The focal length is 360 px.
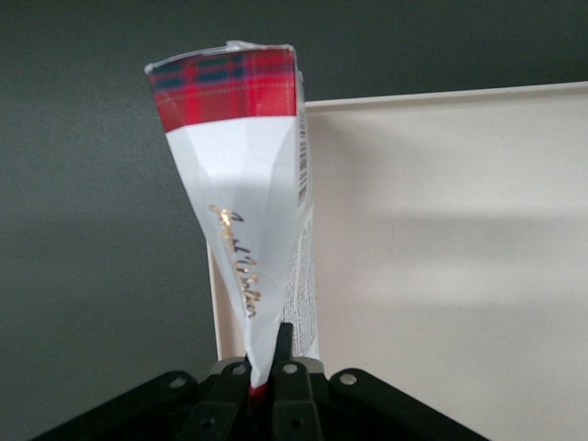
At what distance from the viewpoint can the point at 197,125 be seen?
10.5 centimetres

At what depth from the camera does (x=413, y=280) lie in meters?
0.24

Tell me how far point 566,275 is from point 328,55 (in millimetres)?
209

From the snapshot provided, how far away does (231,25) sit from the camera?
0.753 ft

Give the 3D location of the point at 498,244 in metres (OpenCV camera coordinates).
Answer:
(0.131, 0.013, 0.230)

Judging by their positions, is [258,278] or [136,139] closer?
[258,278]

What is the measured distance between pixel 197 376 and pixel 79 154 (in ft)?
0.59

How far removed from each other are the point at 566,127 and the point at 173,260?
0.885 feet

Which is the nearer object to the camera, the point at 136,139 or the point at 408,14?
the point at 408,14

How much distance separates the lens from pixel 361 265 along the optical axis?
0.24 metres

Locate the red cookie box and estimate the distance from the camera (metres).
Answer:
(242, 175), 0.106 metres

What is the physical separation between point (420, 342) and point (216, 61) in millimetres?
217

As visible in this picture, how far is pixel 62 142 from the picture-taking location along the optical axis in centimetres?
24.7

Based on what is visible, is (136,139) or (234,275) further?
(136,139)

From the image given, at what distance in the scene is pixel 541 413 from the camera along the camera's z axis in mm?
241

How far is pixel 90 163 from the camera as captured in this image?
24.7 cm

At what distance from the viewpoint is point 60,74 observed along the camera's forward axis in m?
0.24

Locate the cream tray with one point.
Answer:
[441,258]

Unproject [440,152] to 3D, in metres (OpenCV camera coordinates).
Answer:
(0.092, -0.046, 0.227)
